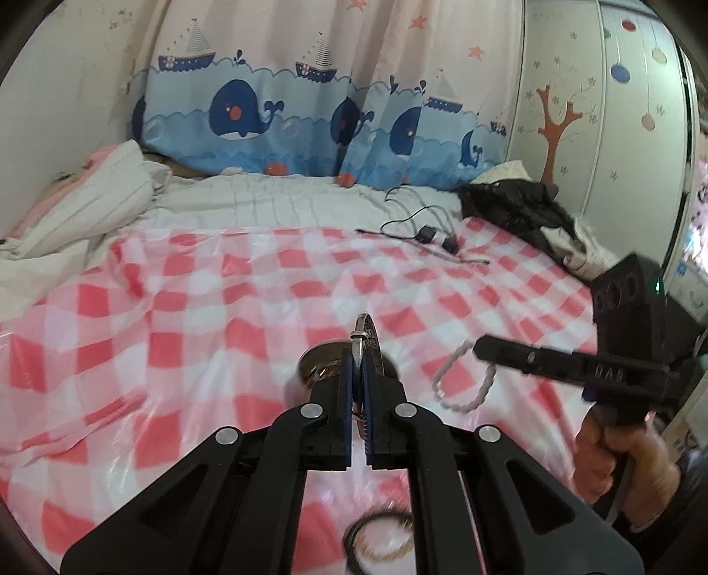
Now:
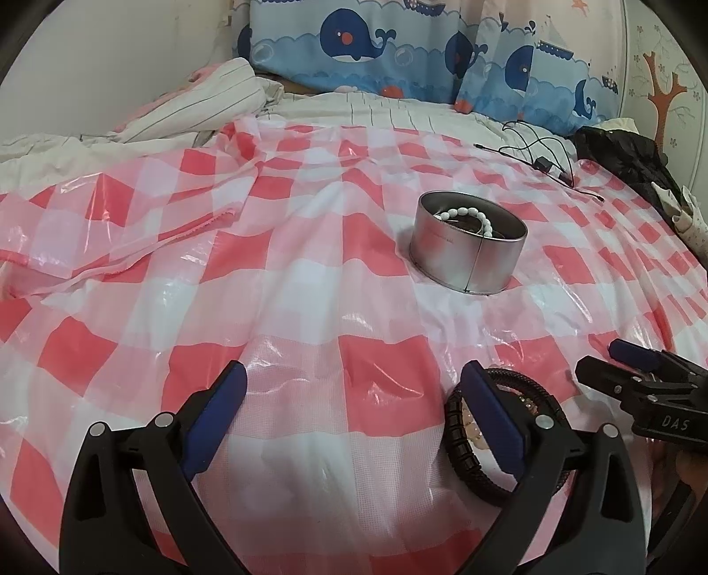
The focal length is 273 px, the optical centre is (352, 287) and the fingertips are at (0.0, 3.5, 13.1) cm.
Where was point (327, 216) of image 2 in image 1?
[220, 399]
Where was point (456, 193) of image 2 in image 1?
[329, 344]
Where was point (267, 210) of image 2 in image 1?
[167, 382]
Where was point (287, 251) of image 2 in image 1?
[196, 440]
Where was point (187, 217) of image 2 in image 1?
[103, 399]
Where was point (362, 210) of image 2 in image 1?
[247, 376]
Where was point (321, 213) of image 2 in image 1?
[214, 397]
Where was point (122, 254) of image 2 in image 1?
[59, 434]
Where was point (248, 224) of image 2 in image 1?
[156, 403]
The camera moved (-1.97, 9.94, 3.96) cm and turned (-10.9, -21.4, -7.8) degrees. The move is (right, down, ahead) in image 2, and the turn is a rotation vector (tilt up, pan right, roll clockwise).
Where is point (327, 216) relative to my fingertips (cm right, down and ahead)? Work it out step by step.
Same point in image 1: (220, 399)
Lens distortion: too large to triangulate
Depth by eye: about 21.1 cm
Right of the camera: about -1.9 cm
Down from the camera: about -5.7 cm
From the fingertips = (right, down, depth) - fingertips = (-1.9, -5.7, 21.1) - (0.0, 3.5, 13.1) = (-1.9, -9.2, 8.0) cm
If I closed now, would that point be between the fingertips? no
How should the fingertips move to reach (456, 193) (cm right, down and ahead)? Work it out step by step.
Same point in image 1: (329, 344)
Lens distortion: too large to triangulate
Depth by eye: about 24.3 cm
Right of the camera: about 10.2 cm
Down from the camera: about -9.2 cm
From the fingertips = (right, down, depth) - fingertips = (10.2, -9.2, 24.3) - (0.0, 3.5, 13.1) = (10.2, -12.7, 11.2) cm
If I closed now, would that point be between the fingertips? no
